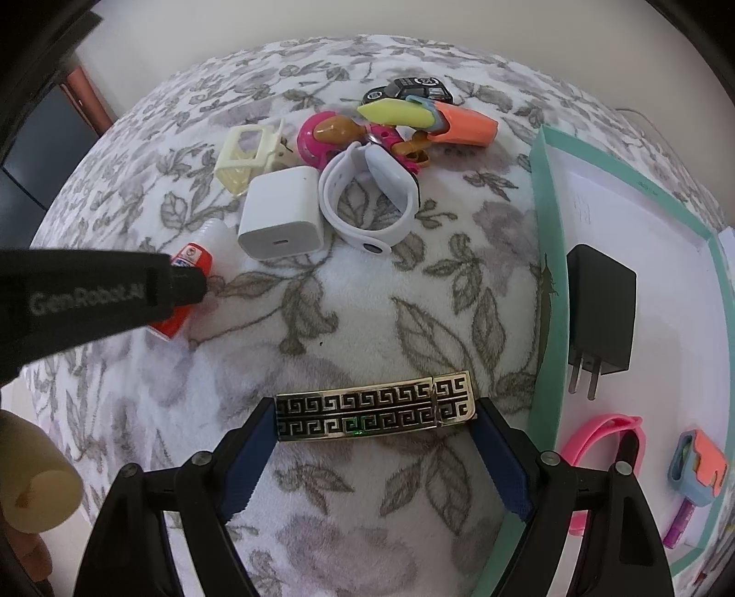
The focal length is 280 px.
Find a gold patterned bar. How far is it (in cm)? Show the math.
Location: (375, 406)
Edges: (371, 385), (377, 435)
Span in pixels = sqrt((377 - 371)^2 + (435 - 385)^2) = 50 px
Physical span: about 2.0 cm
Depth = focal length * physical span / span in pixels = 280 * 2.0 / 50 = 11.2 cm
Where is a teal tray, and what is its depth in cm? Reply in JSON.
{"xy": [549, 294], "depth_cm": 11.4}
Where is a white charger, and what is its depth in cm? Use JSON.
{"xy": [280, 218], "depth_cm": 12.1}
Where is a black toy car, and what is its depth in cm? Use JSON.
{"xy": [408, 90], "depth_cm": 15.7}
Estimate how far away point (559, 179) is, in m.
0.148
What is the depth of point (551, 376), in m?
0.097
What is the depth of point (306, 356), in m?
0.127
